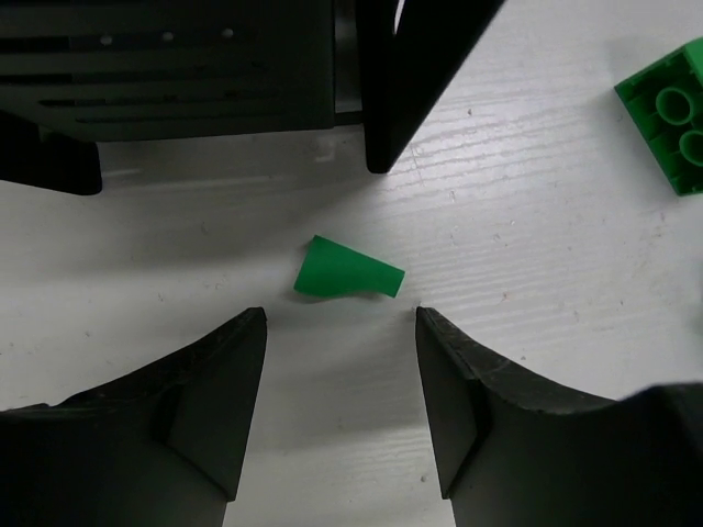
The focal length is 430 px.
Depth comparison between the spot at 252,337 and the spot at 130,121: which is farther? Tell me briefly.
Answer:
I'd go with the spot at 252,337.
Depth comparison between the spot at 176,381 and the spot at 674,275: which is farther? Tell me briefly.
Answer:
I'd go with the spot at 674,275.
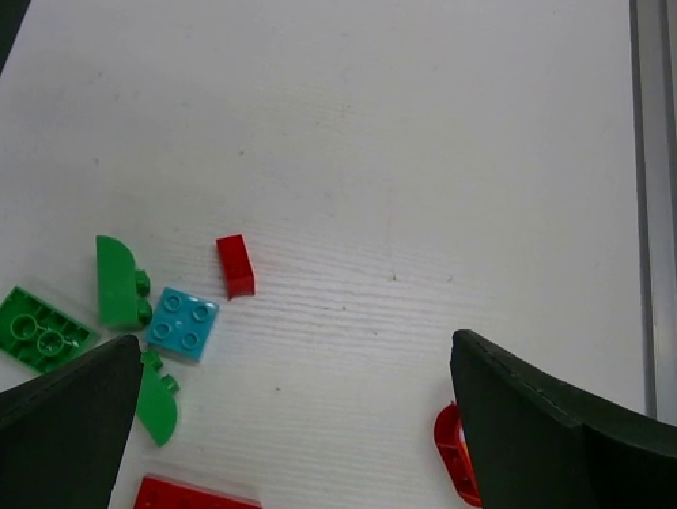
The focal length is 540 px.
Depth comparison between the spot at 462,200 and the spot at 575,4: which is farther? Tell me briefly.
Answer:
I'd go with the spot at 575,4.
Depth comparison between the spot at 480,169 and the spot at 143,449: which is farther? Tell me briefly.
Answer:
I'd go with the spot at 480,169.
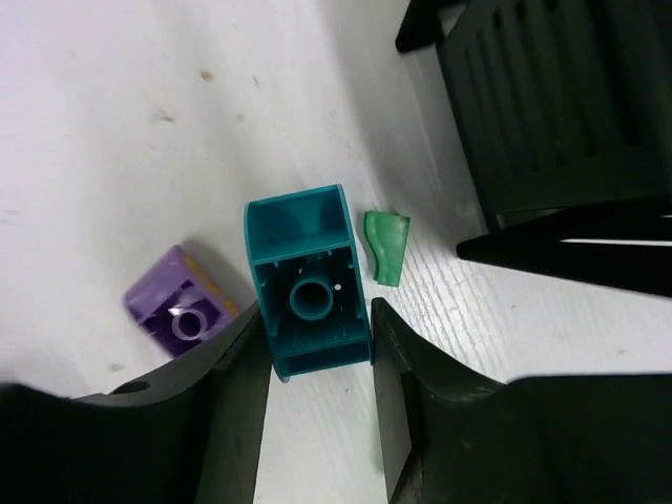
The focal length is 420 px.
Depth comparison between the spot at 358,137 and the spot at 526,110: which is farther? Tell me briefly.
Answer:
I'd go with the spot at 358,137.
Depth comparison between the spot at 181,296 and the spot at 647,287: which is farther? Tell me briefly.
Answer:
I'd go with the spot at 181,296.
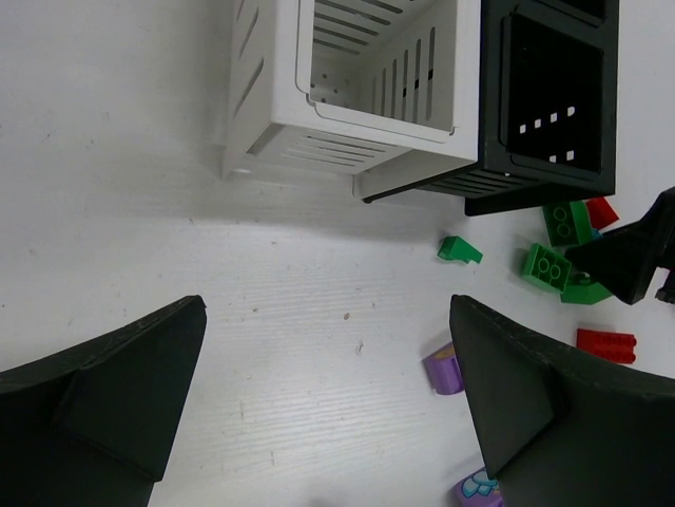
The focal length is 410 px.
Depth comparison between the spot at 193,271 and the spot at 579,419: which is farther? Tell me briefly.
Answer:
I'd go with the spot at 193,271.
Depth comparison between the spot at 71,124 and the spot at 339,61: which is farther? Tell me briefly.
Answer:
I'd go with the spot at 339,61.
